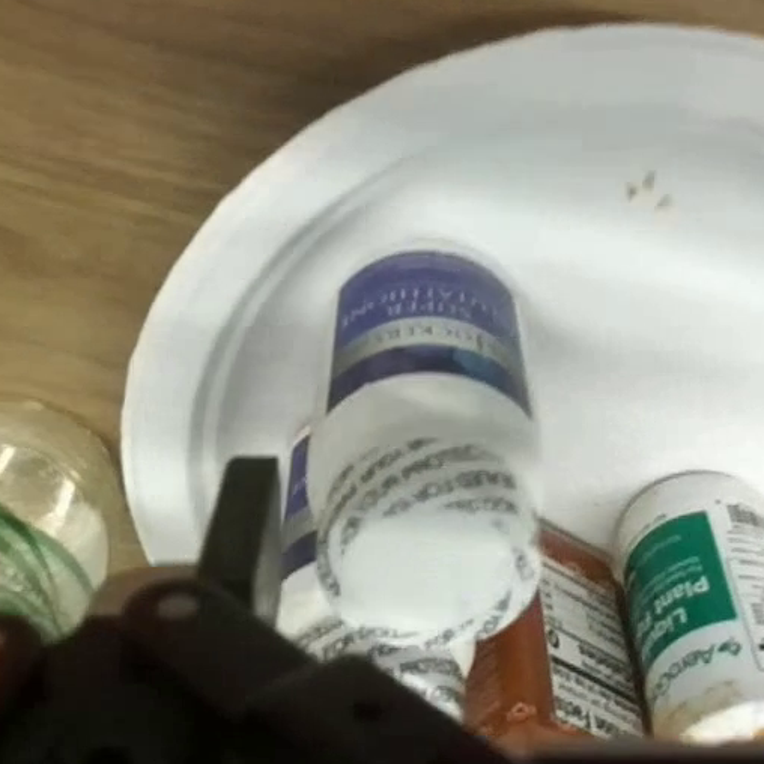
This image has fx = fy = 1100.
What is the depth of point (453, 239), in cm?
25.0
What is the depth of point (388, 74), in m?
0.232
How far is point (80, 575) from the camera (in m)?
0.243
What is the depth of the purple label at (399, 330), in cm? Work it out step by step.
Actual size ≈ 3.8 cm
Edges: (335, 330), (519, 332)
Size in pixels = √((519 - 335)² + (332 - 330)²) = 184 px
Distance from the camera = focal length · actual size / size in pixels = 1100 · 3.8 / 184 = 22.7 cm
